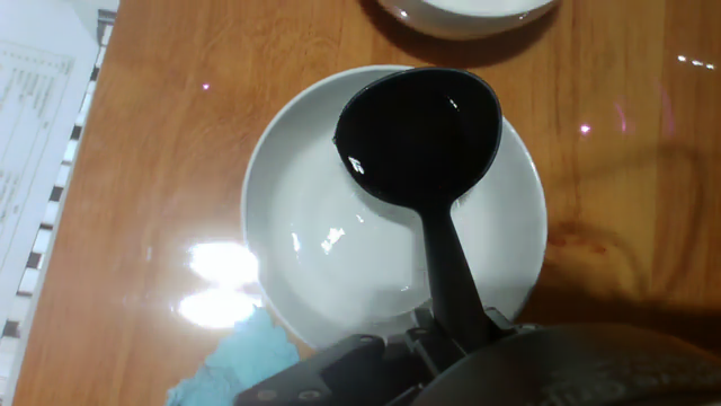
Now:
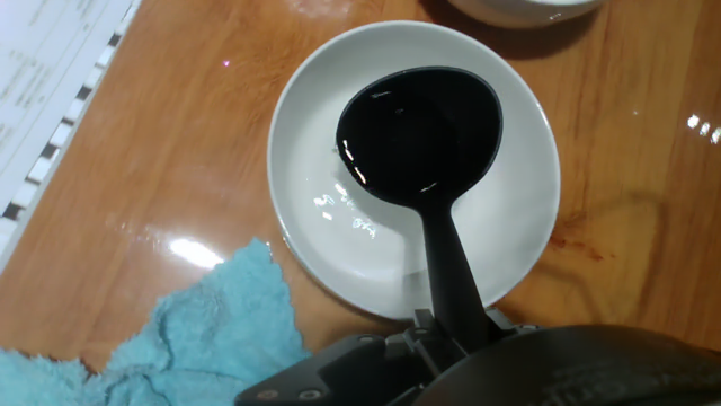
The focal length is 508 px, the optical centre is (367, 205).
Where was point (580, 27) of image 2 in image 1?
[546, 19]
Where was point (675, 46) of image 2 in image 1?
[644, 16]
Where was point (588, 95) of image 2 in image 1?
[564, 86]
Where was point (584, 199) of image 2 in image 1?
[578, 194]
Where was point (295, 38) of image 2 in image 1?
[256, 92]
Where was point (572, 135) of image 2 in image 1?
[555, 131]
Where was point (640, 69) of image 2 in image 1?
[612, 47]
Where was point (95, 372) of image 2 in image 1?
out of view
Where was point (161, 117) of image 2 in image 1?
[138, 201]
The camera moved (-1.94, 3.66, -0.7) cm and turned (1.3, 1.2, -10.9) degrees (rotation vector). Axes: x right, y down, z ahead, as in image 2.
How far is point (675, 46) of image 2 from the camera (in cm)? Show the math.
Match in image 1: (644, 16)
Lens distortion: small
Without the rotation = (644, 16) rotated by (-1.3, -1.2, 10.9) degrees = (657, 85)
Shift in y = 85 - 46 = 39 px
Pixels from centre = 85 - 205 = -120 px
Depth = (focal length × move down - pixels from centre × move ahead) / shift = (508 × 3.66 - (-120) × (-0.7)) / 39 = (1859.28 - 84) / 39 = 1775.28 / 39 = 45.5 cm
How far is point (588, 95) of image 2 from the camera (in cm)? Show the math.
Match in image 1: (564, 86)
Lens distortion: small
Without the rotation = (564, 86) rotated by (-1.3, -1.2, 10.9) degrees = (569, 137)
Shift in y = 137 - 95 = 42 px
Pixels from centre = 137 - 205 = -68 px
Depth = (focal length × move down - pixels from centre × move ahead) / shift = (508 × 3.66 - (-68) × (-0.7)) / 42 = (1859.28 - 47.6) / 42 = 1811.68 / 42 = 43.1 cm
